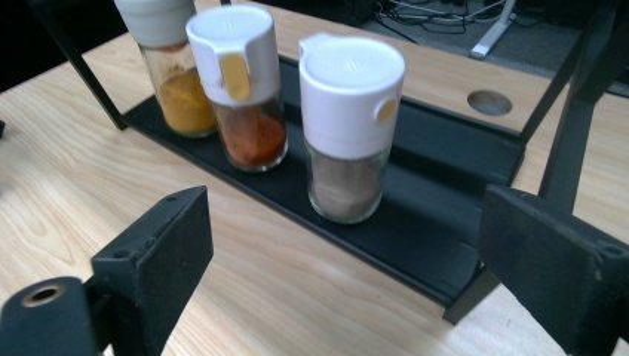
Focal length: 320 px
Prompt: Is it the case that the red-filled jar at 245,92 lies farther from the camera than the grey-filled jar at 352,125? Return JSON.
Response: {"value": true}

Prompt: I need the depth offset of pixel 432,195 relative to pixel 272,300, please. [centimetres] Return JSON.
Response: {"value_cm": 3.8}

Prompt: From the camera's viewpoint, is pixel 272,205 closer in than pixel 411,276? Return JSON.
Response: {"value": false}

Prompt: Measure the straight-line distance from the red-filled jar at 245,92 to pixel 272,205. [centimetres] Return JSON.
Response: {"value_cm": 10.0}

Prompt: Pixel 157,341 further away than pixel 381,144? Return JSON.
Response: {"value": false}

